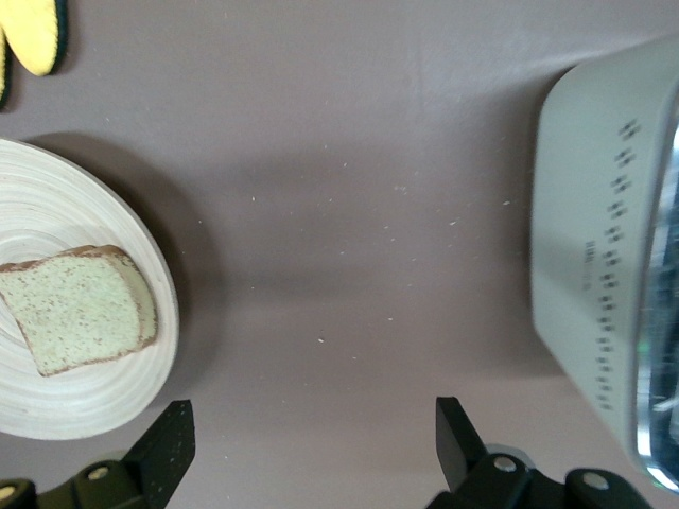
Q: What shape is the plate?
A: The plate is round.
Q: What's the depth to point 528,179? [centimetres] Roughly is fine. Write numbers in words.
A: Thirty-four centimetres.
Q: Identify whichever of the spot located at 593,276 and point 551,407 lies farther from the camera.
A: Point 551,407.
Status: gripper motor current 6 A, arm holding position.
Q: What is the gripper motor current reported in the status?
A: 6 A
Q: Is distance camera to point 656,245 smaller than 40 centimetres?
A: Yes.
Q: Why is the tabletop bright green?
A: It isn't green; it's greyish.
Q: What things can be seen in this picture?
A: Bread, a plate, a pale appliance, a yellow and dark object, black gripper fingers, crumbs
